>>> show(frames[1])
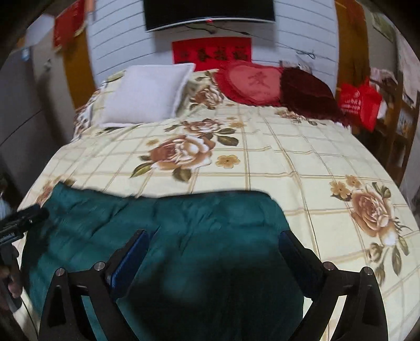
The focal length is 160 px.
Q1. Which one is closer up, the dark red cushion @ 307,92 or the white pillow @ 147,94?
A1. white pillow

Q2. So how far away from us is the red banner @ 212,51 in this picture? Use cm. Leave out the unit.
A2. 72.9

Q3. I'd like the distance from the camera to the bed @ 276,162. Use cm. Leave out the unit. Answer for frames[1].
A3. 34.4

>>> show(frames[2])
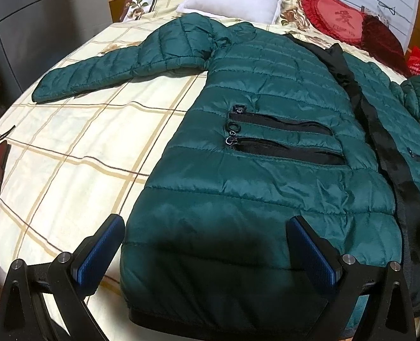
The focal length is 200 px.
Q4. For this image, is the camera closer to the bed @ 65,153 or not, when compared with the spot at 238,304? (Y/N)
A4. N

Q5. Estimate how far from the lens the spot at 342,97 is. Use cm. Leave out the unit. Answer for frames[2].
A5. 20.4

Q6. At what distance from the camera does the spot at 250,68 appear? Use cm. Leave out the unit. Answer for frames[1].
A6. 73.8

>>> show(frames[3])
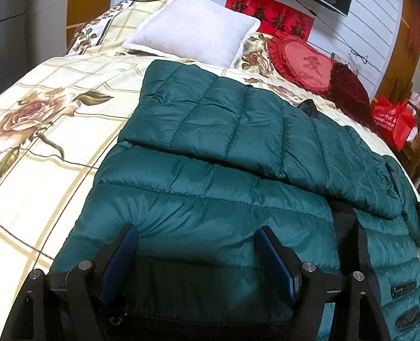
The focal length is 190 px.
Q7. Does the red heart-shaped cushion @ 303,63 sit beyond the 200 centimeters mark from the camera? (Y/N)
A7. N

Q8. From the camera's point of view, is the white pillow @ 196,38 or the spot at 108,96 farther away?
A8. white pillow @ 196,38

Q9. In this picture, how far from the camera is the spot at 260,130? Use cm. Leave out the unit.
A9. 17.3

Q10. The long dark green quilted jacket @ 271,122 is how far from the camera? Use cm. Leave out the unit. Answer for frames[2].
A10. 16.8

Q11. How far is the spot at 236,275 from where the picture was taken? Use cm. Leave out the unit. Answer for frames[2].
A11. 9.2

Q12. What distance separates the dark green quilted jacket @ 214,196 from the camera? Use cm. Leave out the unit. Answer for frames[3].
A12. 13.5

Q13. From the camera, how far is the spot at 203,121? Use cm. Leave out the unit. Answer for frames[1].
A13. 55.0

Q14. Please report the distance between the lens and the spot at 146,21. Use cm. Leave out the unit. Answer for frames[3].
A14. 49.9

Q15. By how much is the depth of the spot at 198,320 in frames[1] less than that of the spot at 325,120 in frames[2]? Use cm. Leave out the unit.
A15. 4.4

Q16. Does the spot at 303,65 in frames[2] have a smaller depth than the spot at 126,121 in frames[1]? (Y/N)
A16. Y

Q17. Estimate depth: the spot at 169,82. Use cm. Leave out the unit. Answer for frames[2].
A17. 25.1

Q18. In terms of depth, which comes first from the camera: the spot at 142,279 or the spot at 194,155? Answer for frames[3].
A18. spot at 142,279

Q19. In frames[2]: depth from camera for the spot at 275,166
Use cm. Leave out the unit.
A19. 13.4

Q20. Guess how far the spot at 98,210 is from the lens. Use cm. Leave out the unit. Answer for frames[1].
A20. 25.4

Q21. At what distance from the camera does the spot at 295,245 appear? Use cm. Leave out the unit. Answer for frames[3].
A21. 12.1

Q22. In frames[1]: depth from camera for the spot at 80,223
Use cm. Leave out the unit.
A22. 22.6

